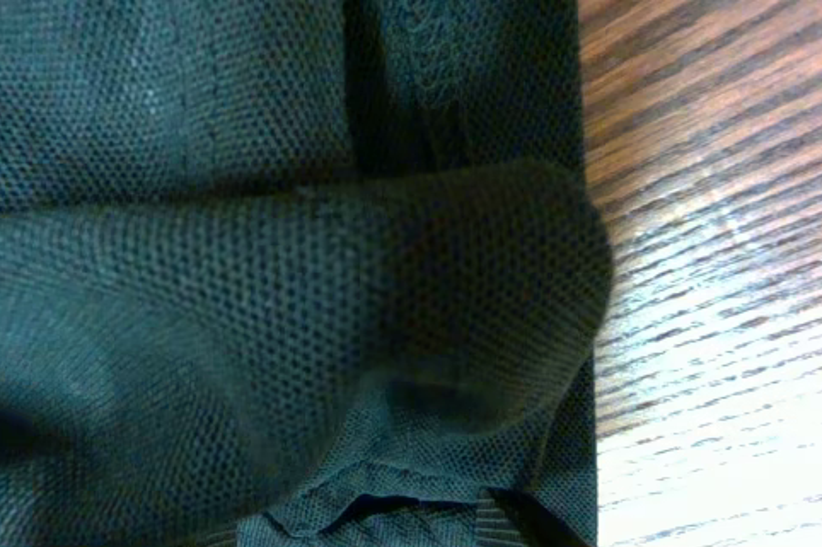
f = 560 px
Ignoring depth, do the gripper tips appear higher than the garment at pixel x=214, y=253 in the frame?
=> No.
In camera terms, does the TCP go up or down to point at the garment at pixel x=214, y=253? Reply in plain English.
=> Looks like up.
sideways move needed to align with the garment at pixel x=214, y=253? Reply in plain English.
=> 13 mm to the left, approximately.
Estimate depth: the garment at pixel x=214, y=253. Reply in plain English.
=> 53 mm, roughly.
